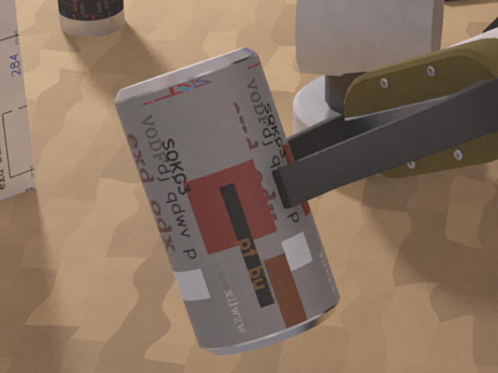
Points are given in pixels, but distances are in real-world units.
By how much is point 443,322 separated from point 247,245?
0.305 metres

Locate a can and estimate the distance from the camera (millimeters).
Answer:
(227, 203), 637 millimeters

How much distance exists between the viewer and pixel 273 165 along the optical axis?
2.120ft

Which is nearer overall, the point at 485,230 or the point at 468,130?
the point at 468,130

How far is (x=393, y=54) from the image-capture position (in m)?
1.032

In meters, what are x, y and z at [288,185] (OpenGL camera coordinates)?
(0.016, 0.000, -0.642)

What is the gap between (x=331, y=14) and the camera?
1.030m

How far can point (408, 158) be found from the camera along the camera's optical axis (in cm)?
66.5

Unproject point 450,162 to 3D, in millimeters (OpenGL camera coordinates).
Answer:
(97, 12, -737)

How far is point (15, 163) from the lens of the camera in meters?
1.051

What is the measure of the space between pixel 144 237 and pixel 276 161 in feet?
1.225

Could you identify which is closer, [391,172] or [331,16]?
[391,172]

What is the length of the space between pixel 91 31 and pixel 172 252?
66.0 centimetres

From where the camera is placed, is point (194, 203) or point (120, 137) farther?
point (120, 137)

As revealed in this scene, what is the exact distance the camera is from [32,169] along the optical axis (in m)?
1.062

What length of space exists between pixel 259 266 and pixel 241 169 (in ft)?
0.137

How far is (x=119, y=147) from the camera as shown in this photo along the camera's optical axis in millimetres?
1120

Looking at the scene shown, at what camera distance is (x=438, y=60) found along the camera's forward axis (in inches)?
28.37
